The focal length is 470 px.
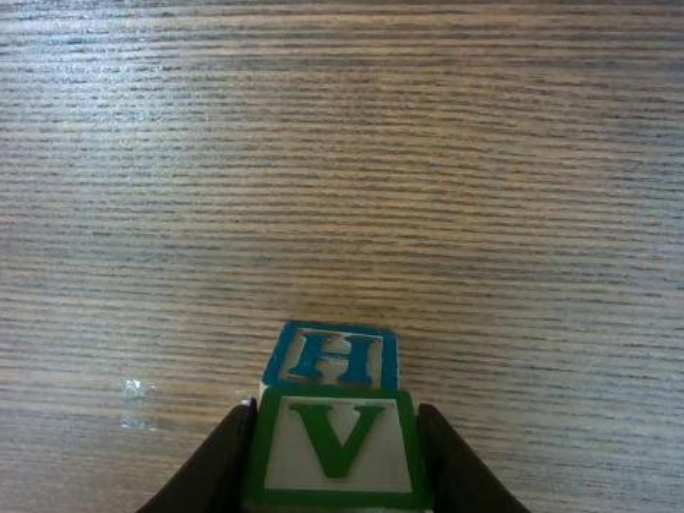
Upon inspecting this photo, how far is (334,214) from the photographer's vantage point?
11.6cm

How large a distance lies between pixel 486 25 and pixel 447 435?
8.3cm

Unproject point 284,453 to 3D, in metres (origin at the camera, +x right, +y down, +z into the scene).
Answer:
(-0.010, 0.032, 0.077)

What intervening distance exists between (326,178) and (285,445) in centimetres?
6.2

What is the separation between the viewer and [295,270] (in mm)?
122

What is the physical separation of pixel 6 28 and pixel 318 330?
0.102 metres

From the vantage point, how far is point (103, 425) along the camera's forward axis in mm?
145

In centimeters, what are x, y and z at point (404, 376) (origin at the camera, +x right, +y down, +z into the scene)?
(1.7, 3.3, 13.1)

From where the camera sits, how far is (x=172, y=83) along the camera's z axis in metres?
0.108

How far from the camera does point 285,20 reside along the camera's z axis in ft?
0.335

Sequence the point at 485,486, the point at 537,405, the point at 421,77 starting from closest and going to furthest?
1. the point at 485,486
2. the point at 421,77
3. the point at 537,405

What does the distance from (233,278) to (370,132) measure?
5.2 cm

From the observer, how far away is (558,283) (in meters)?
0.118

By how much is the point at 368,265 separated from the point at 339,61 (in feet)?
0.161

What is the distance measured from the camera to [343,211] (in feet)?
0.380

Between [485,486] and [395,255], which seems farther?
[395,255]

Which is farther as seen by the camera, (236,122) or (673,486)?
(673,486)

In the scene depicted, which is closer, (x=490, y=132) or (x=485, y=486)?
(x=485, y=486)

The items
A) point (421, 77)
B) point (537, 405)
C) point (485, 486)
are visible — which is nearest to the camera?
point (485, 486)

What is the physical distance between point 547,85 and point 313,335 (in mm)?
79

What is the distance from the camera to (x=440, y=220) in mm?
115

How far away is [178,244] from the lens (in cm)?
12.2

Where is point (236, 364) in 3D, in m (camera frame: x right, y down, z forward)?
(-0.030, 0.031, 0.133)
